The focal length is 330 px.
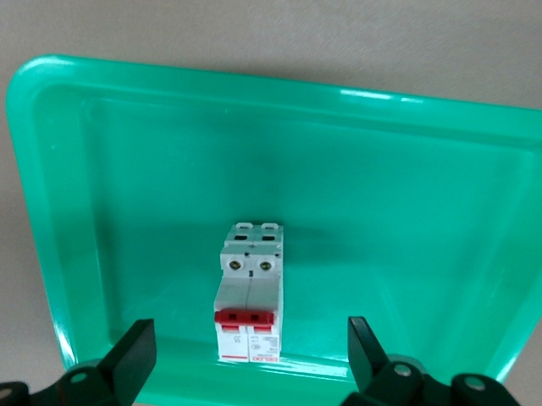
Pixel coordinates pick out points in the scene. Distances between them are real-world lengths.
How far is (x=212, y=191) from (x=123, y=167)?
0.06 meters

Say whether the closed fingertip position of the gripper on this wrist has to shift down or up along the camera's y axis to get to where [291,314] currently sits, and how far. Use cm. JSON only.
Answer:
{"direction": "down", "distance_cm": 2.7}

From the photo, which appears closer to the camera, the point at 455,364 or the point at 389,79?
the point at 389,79

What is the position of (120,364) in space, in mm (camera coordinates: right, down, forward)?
(-54, 57, 116)

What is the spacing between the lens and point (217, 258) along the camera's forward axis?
0.789ft

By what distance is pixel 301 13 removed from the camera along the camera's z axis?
6.81 inches

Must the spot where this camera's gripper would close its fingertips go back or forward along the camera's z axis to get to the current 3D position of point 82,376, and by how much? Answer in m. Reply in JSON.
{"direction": "back", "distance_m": 0.061}

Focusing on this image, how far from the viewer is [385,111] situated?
0.17m

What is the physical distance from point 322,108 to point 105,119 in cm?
13.5

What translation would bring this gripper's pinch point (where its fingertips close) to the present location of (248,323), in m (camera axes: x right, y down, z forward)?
(-0.002, 0.003, 0.009)

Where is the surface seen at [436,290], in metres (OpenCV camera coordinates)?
(0.120, 0.063, 0.239)

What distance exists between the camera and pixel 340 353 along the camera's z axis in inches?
10.69

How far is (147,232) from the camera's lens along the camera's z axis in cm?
23.6

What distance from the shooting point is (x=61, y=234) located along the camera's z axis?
21.5 centimetres

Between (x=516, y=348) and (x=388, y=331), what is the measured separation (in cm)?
8.2

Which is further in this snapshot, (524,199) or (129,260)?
(129,260)

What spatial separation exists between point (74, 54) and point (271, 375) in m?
0.28

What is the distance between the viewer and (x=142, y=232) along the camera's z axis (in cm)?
23.6

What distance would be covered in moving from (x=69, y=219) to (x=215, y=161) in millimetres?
106

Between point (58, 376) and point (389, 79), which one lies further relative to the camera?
point (58, 376)

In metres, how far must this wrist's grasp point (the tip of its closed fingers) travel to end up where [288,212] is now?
0.08

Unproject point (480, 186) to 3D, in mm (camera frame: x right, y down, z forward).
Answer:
(130, -11, 204)

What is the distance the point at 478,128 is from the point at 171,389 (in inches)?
11.36

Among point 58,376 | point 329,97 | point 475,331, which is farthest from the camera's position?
point 58,376

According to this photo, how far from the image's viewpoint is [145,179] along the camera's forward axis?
0.717ft

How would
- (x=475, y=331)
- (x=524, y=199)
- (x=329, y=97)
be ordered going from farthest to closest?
1. (x=475, y=331)
2. (x=524, y=199)
3. (x=329, y=97)

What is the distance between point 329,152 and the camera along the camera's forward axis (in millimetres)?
202
